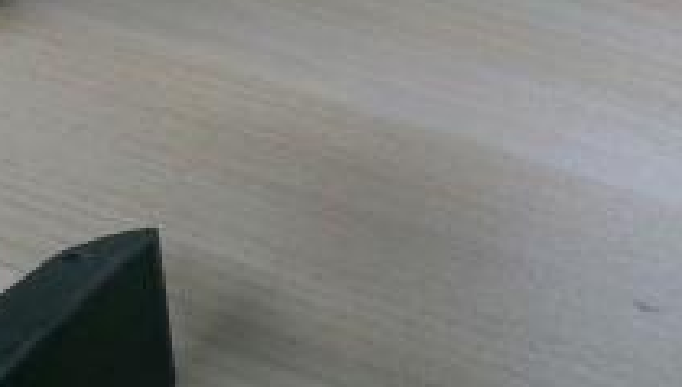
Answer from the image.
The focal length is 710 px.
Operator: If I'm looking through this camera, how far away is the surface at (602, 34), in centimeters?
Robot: 12.2
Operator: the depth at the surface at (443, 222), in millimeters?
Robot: 108
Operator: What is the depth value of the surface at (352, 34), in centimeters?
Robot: 12.8
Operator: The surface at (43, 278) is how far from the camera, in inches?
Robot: 2.9
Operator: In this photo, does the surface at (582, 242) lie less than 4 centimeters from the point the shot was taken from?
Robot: No
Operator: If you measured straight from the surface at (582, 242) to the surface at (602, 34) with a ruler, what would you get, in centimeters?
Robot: 4.2
